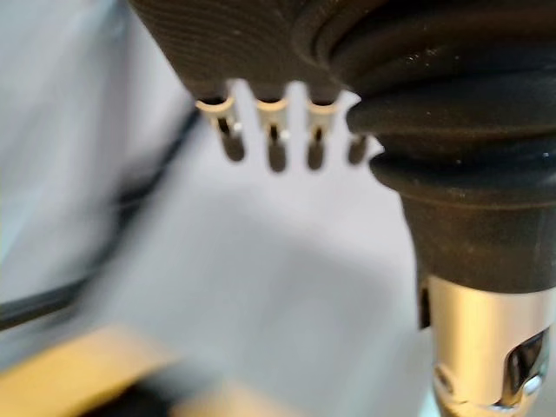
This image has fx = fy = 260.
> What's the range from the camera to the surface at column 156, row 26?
2.6 inches.
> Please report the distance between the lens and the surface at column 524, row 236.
2.4 inches.
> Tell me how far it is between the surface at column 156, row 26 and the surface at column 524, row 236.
4.0 inches.
